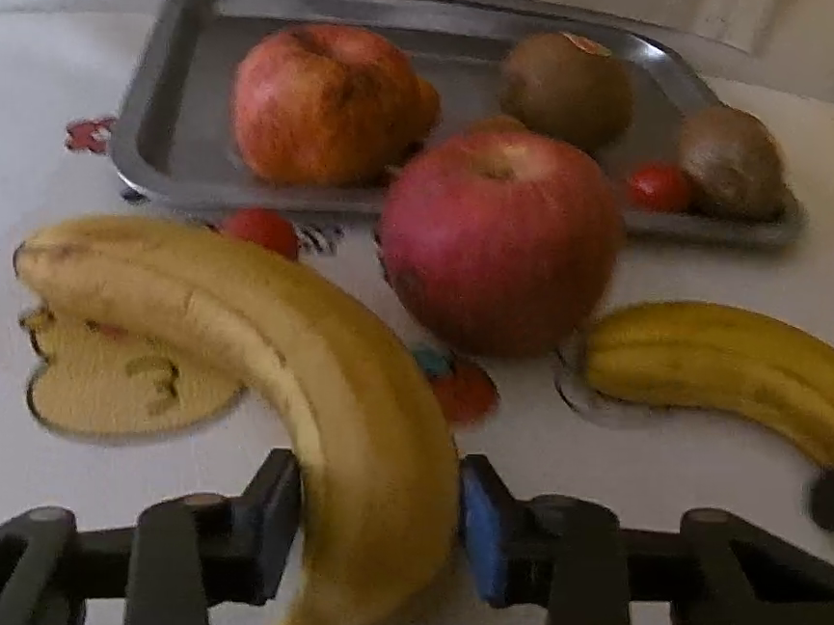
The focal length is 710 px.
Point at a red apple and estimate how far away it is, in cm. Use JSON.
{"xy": [502, 229], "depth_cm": 18.2}
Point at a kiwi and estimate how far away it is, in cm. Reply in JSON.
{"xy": [561, 81], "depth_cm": 28.8}
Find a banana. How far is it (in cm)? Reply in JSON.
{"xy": [266, 320], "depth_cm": 16.5}
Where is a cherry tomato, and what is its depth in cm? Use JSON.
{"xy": [658, 190], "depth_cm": 27.7}
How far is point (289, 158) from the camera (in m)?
0.24
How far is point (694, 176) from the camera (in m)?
0.28
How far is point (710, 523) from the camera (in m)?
0.09
